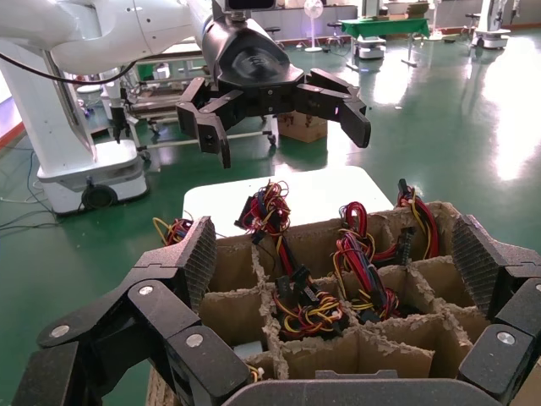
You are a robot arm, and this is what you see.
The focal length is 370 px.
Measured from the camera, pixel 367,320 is 37 cm away.
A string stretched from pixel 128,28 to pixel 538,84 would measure 545 cm.
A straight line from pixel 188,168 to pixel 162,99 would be 74 cm long.
